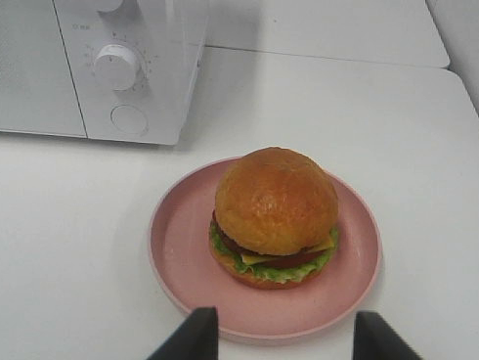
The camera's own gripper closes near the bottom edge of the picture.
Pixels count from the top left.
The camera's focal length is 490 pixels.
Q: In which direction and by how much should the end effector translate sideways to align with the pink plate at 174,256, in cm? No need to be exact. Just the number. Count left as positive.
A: 10
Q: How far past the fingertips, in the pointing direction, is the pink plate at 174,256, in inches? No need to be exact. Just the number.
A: 11
